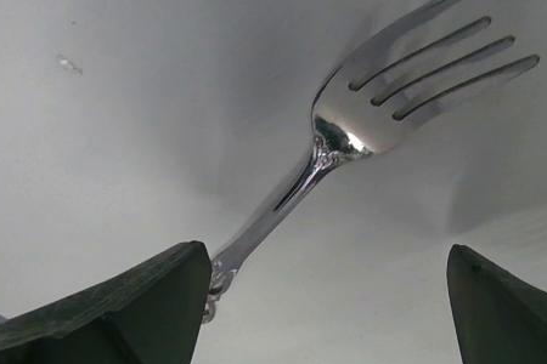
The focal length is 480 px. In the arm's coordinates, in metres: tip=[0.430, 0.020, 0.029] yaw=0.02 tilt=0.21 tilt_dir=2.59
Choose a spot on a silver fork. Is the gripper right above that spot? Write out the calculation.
Silver fork: pixel (377, 96)
Going straight down, the gripper lands at: (335, 217)
Gap right in the image ≈ 0.012 m
Gap up in the image ≈ 0.048 m
Image right, in the arm's axes = (cos(yaw), sin(yaw)) = (cos(0.02), sin(0.02)) = (1.000, 0.020)
Image up, in the arm's axes = (-sin(yaw), cos(yaw)) = (-0.020, 1.000)
Move = gap right × image right + gap up × image up = 0.012 × (1.000, 0.020) + 0.048 × (-0.020, 1.000) = (0.011, 0.048) m
New position = tip + move = (0.430, 0.020) + (0.011, 0.048) = (0.441, 0.068) m
Length of the move = √(0.011² + 0.048²) = 0.049 m
Lined up (within 0.02 m)? 0.049 ≥ 0.02, so no
